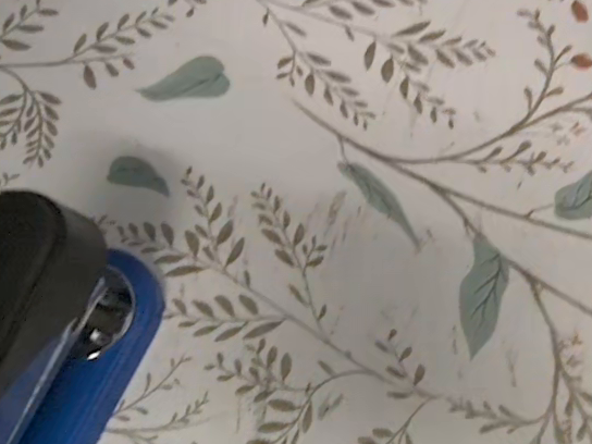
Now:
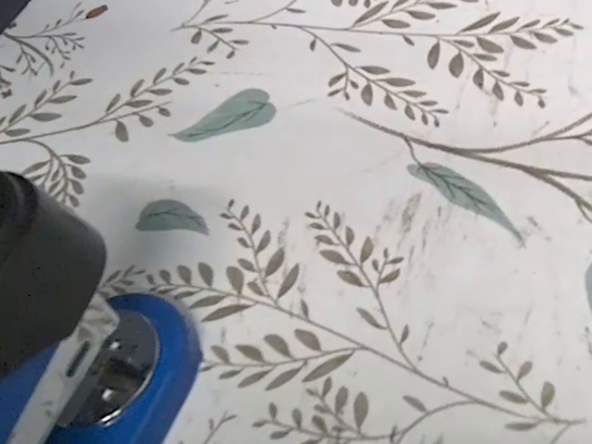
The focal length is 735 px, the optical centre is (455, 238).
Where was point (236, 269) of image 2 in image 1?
[193, 234]
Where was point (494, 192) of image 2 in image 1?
[403, 200]
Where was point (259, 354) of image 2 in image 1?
[210, 310]
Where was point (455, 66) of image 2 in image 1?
[386, 71]
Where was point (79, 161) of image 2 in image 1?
[51, 101]
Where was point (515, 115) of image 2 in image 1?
[428, 131]
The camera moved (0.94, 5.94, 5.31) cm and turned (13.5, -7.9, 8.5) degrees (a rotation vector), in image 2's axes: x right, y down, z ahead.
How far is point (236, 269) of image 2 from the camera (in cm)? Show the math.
Same point in image 1: (193, 234)
Lens distortion: small
Without the rotation = (193, 234) rotated by (-13.5, 7.9, -8.5) degrees = (311, 438)
Parallax in y = 438 - 269 = 169 px
Pixels from centre = 438 - 238 = 200 px
Depth = (focal length × move down - pixels from centre × move ahead) / parallax = (735 × 5.94 - 200 × 5.31) / 169 = (4365.9 - 1062) / 169 = 3303.9 / 169 = 19.5 cm
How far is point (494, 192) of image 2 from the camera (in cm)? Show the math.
Same point in image 1: (403, 200)
Lens distortion: small
Without the rotation = (403, 200) rotated by (-13.5, 7.9, -8.5) degrees = (513, 375)
Parallax in y = 375 - 192 = 183 px
Pixels from centre = 375 - 238 = 137 px
Depth = (focal length × move down - pixels from centre × move ahead) / parallax = (735 × 5.94 - 137 × 5.31) / 183 = (4365.9 - 727.47) / 183 = 3638.43 / 183 = 19.9 cm
